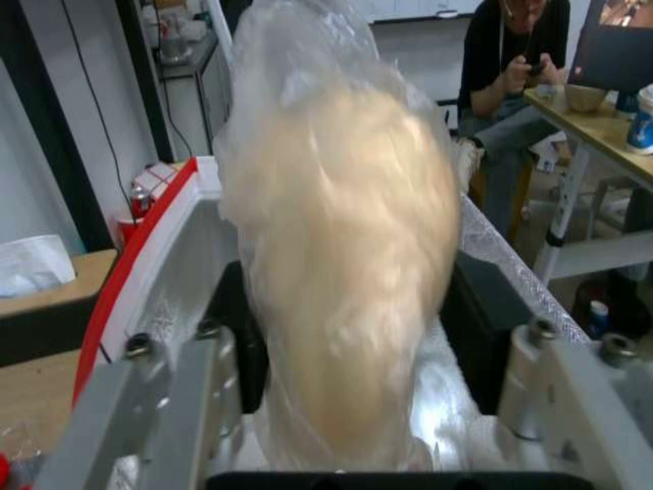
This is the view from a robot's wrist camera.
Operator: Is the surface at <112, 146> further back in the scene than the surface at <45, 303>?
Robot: Yep.
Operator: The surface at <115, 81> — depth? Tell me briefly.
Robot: I'd estimate 927 mm.
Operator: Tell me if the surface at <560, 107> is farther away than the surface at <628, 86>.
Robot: Yep.
